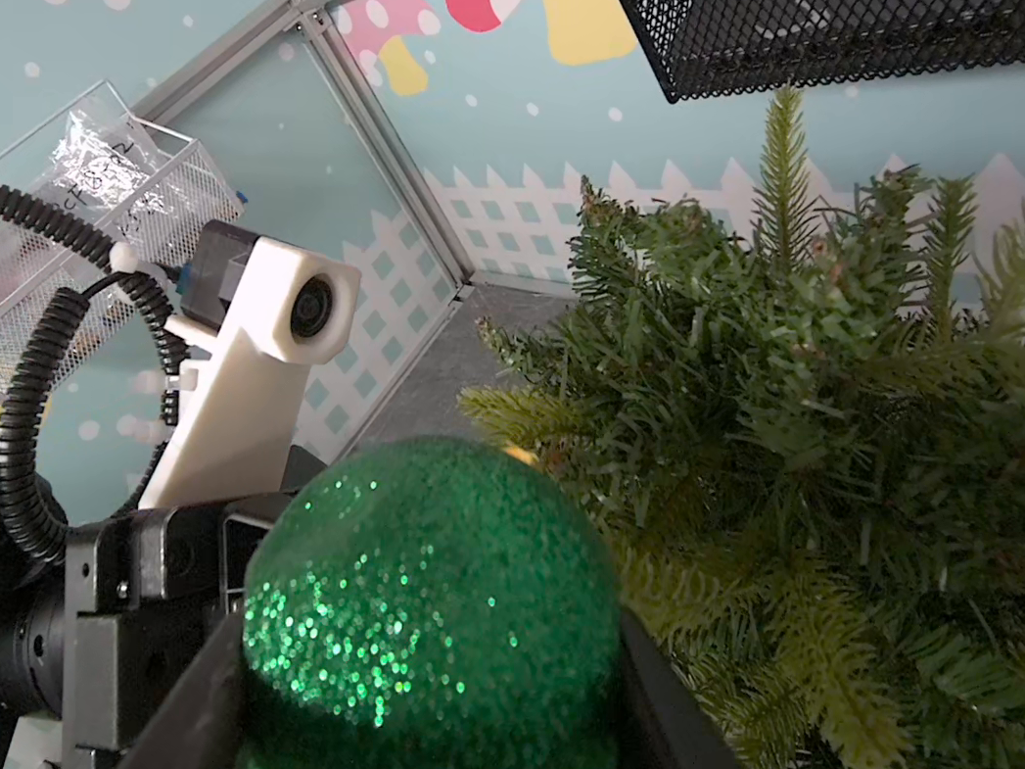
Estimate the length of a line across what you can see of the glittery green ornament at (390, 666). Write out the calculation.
Real span ≈ 4.4 cm
Edge pixels: (250, 666), (616, 666)
Span in the image = 616 - 250 = 366 px
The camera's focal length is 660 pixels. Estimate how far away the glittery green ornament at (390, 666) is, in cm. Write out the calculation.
Distance = focal length × real span / span in the image = 660 × 4.4 / 366 = 7.9 cm
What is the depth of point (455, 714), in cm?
7.3
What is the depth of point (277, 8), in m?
0.756
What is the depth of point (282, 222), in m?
0.812
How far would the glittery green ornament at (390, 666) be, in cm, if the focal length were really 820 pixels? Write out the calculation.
Distance = focal length × real span / span in the image = 820 × 4.4 / 366 = 9.9 cm
